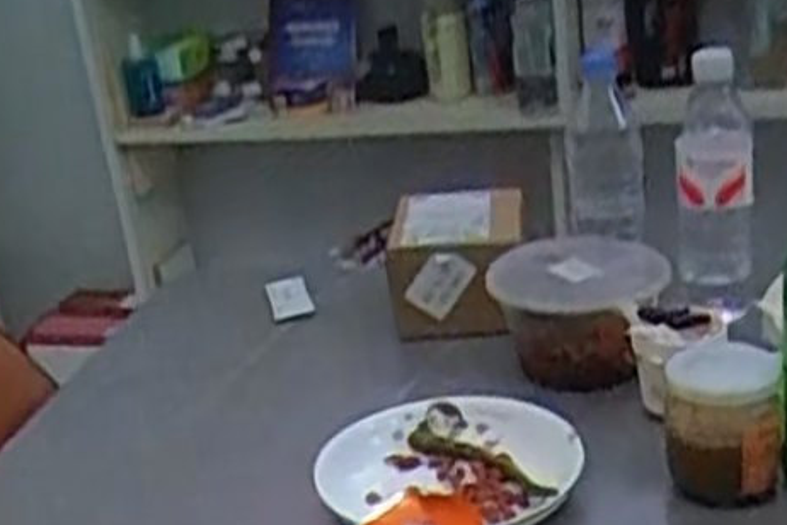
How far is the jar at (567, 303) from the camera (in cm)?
105.5
